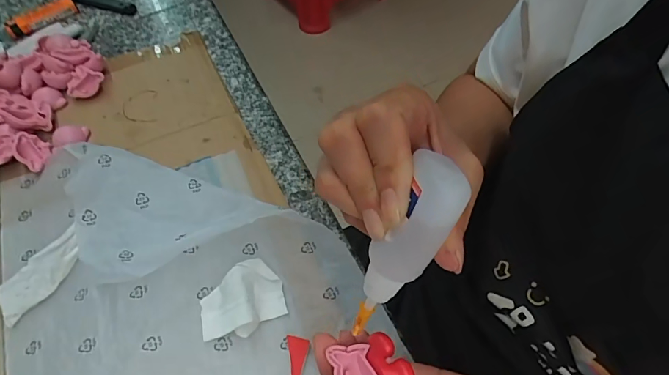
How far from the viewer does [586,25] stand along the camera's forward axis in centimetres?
23.7

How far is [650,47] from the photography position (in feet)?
0.681

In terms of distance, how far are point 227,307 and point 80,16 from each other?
0.435m

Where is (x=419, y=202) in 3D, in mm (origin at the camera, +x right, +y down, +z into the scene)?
(30, 5, 145)

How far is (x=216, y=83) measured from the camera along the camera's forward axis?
1.382 feet

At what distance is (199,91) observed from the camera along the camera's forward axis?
41.2 centimetres

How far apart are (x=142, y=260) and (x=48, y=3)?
432 mm

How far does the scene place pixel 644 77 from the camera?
212mm

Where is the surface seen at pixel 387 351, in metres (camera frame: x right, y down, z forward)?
(0.025, 0.078, 0.197)

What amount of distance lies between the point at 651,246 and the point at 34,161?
0.460m

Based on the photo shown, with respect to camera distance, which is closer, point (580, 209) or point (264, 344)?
point (580, 209)

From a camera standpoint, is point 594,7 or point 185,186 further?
point 185,186

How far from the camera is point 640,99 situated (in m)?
0.215

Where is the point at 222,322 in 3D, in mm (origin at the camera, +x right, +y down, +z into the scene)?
(-78, 94, 288)

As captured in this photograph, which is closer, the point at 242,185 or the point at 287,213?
the point at 287,213

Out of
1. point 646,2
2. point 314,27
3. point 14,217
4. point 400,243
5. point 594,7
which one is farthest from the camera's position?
point 314,27

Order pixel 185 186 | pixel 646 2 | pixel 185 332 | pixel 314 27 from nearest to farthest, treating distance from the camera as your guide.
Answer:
1. pixel 646 2
2. pixel 185 332
3. pixel 185 186
4. pixel 314 27

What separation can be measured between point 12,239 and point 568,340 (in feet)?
1.398

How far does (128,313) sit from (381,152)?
0.232 m

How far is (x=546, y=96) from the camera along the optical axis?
0.868 ft

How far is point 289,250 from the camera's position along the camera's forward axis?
0.318m

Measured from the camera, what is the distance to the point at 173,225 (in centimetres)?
30.4

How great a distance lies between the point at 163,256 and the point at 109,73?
251 millimetres
